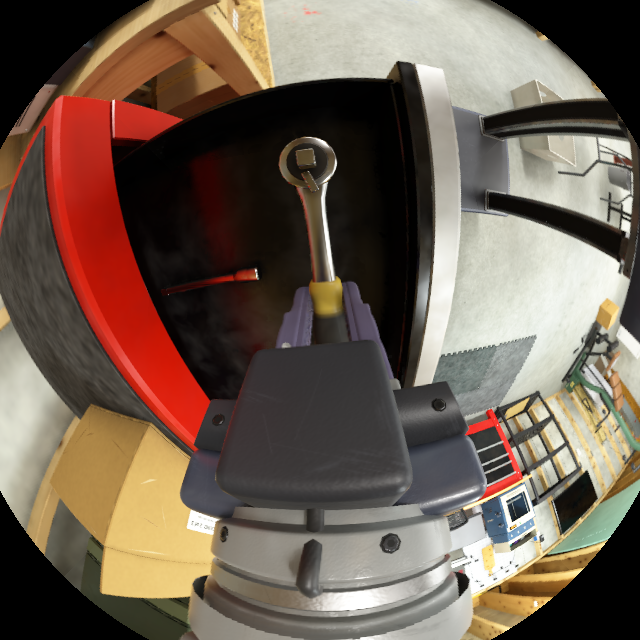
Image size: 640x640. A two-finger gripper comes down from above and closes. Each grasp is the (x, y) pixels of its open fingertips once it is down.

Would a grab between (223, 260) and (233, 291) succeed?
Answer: Yes

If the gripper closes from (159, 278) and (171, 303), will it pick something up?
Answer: No

